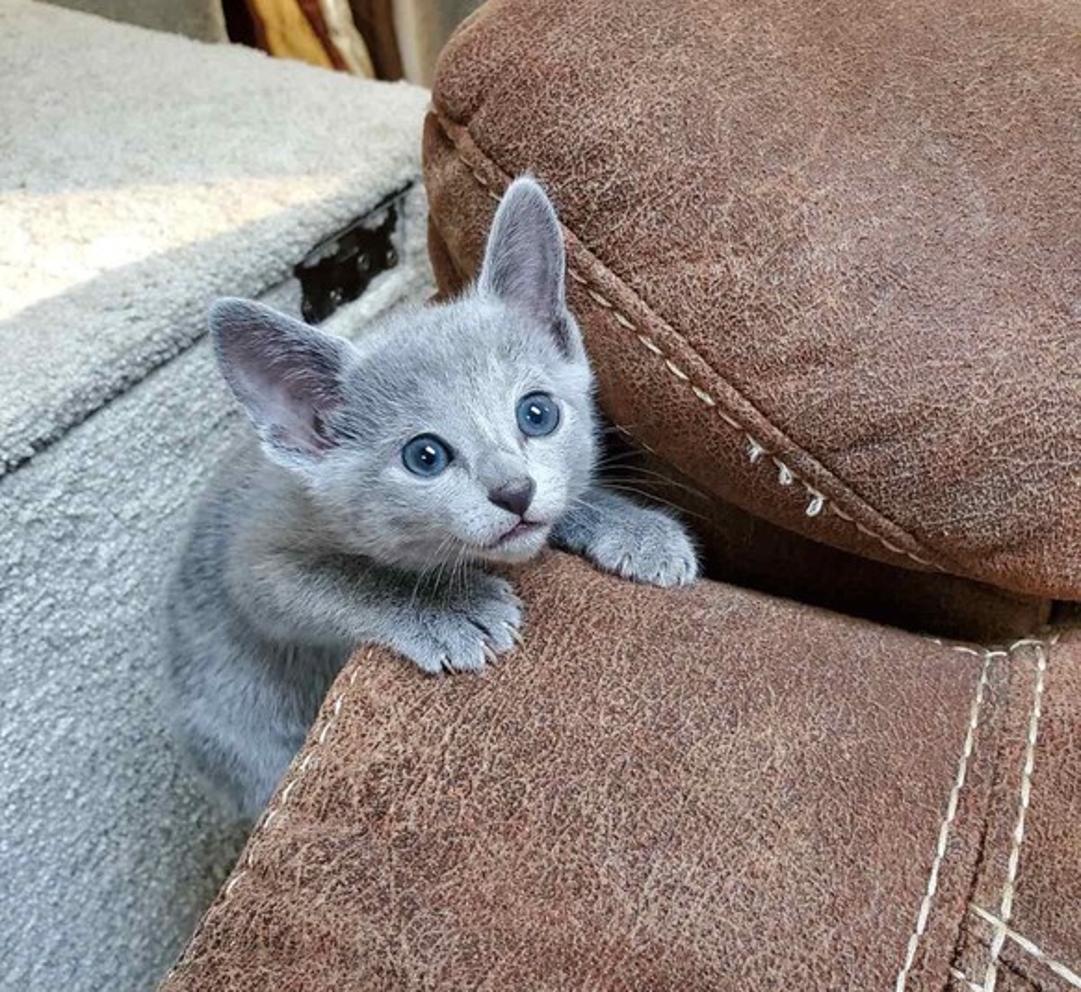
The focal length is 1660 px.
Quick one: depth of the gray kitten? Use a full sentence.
Seen from the camera, the gray kitten lies at a depth of 38.1 centimeters.

